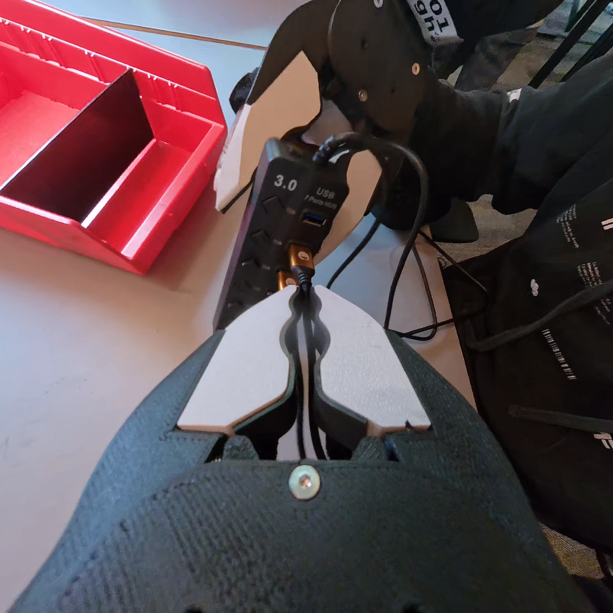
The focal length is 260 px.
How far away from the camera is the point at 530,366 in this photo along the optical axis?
0.26 m

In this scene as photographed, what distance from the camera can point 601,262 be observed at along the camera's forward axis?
0.748ft

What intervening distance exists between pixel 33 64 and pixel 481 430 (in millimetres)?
537

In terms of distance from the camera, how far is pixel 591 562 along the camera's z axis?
2.900 feet

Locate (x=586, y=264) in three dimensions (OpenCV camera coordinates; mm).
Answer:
(258, -38, 237)

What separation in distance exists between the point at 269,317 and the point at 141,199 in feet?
1.02

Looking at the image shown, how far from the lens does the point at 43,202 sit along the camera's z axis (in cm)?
23.9

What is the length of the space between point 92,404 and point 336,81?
31.6cm

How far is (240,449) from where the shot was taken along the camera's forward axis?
0.06 m

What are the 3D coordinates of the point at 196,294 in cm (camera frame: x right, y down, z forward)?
(-12.2, -1.3, 28.4)

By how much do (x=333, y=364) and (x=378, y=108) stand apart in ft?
0.54

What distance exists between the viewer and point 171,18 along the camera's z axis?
0.44 m

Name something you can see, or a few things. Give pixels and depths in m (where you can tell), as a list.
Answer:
- black usb hub [285, 212]: 0.135 m
- red divided bin [109, 139]: 0.284 m
- thin black usb cable [306, 335]

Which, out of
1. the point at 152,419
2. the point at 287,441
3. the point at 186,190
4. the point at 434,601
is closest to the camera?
the point at 434,601

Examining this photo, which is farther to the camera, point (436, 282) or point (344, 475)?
point (436, 282)

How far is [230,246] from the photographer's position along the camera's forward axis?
310mm

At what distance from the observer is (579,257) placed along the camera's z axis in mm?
243

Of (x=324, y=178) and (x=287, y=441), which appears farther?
(x=287, y=441)
